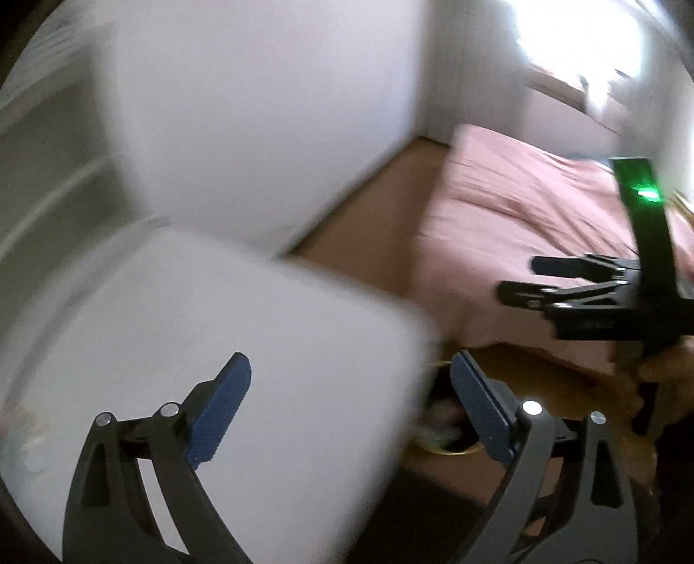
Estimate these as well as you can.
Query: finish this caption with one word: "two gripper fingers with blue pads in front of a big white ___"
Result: table
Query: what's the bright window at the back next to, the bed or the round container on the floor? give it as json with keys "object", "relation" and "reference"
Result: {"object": "window", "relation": "next to", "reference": "bed"}
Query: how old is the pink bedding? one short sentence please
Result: i can't tell how old the bedding is from a photo.
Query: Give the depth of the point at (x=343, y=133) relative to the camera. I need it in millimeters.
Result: 1167mm
